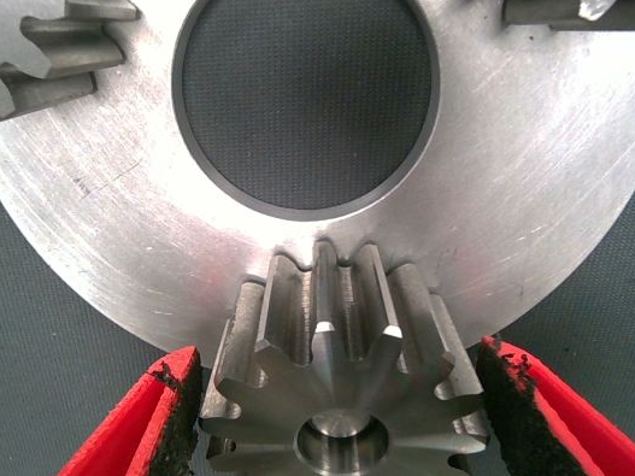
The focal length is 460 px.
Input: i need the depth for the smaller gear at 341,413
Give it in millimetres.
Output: The smaller gear at 341,413 sits about 84 mm away.
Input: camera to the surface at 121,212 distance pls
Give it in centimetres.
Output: Roughly 9.6 cm.
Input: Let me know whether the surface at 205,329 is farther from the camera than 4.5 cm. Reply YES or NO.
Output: YES
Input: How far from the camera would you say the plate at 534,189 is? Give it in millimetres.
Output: About 94 mm.
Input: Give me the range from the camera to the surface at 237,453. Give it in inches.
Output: About 3.2 in.
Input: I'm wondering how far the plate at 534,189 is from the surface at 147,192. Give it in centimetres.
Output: Roughly 7.9 cm in a straight line.
